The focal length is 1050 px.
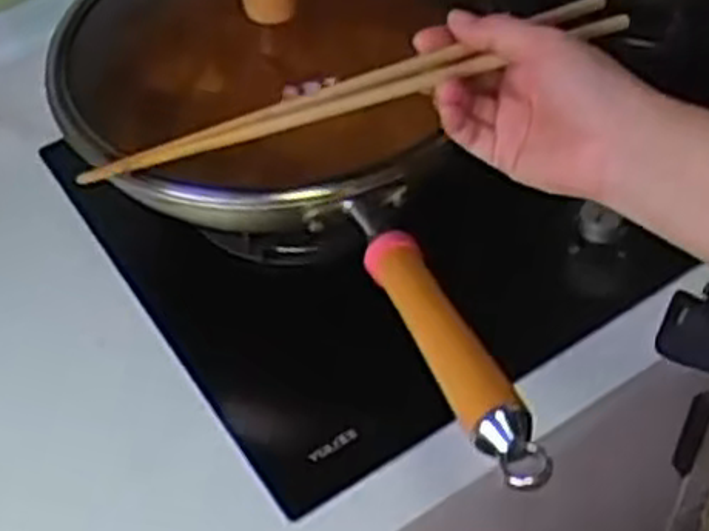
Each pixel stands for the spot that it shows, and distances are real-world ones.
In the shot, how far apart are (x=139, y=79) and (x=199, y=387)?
0.24 metres

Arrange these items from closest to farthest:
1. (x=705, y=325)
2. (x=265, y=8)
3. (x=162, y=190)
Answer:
(x=705, y=325)
(x=162, y=190)
(x=265, y=8)

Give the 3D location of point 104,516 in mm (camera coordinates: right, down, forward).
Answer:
(-180, 180, 759)

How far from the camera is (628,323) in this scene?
785 mm

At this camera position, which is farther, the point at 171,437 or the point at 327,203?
the point at 171,437

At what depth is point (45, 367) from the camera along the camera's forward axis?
2.699 feet

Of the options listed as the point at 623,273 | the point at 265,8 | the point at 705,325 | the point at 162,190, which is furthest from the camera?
the point at 623,273

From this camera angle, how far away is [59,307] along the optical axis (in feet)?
2.79

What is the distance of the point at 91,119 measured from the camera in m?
0.73

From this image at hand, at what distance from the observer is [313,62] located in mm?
821

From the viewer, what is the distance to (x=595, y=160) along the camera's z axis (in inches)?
20.73

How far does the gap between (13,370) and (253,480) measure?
0.23 meters

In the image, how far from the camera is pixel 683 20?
2.917 feet

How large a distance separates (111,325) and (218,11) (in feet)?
0.93

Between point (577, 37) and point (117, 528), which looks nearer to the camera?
point (577, 37)

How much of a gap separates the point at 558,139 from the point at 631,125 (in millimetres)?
36

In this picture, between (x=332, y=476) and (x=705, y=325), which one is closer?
(x=705, y=325)

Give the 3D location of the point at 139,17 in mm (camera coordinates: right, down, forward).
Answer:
(-185, -213, 892)

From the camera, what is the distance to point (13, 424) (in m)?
0.80

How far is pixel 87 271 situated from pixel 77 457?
16.1 cm

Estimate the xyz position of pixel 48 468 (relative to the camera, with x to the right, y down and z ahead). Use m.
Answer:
(-0.225, 0.149, 0.776)

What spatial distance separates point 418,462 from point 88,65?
1.212 ft

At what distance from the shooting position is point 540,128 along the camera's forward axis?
551 mm
